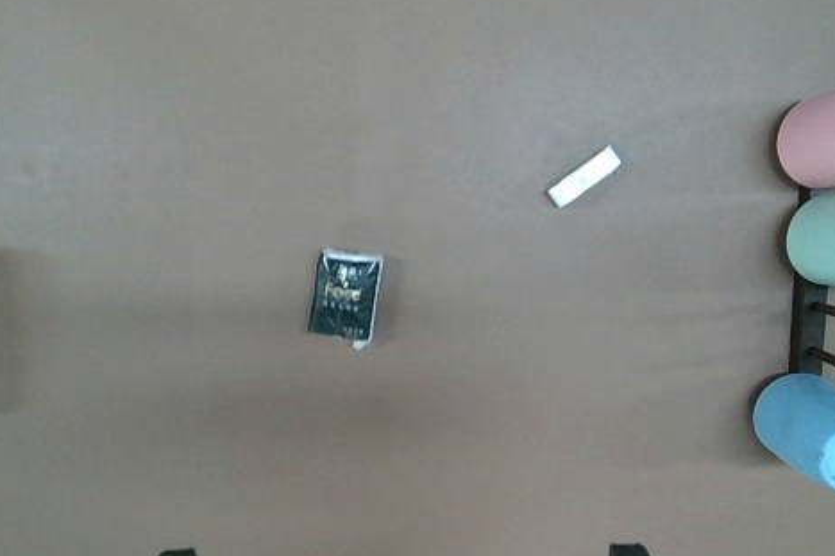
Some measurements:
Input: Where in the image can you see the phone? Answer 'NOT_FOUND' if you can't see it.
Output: NOT_FOUND
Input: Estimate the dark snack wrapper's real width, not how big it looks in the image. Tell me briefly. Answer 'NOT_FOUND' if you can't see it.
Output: A grasp on the dark snack wrapper requires a jaw opening of about 0.055 metres.
